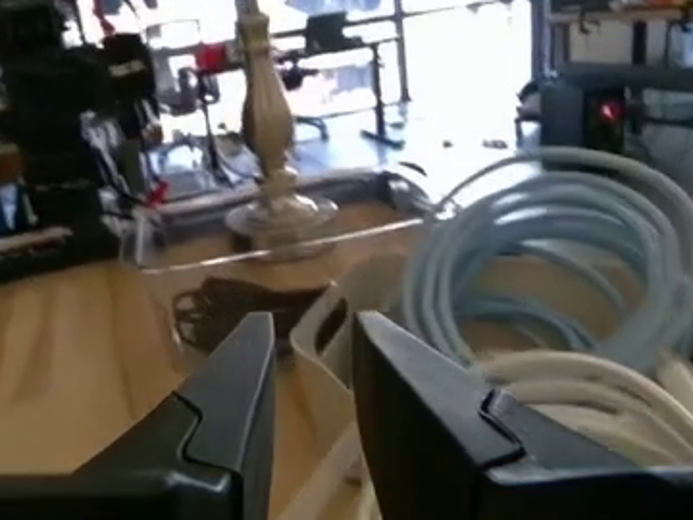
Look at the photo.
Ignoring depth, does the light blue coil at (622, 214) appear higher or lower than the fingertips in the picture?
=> Higher.
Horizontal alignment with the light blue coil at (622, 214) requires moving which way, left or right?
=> Right.
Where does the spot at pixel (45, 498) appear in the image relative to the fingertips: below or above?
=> Below.
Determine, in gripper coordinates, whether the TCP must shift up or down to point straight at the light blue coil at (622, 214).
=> Down.
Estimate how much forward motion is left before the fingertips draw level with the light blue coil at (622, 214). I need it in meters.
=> 0.209 meters.
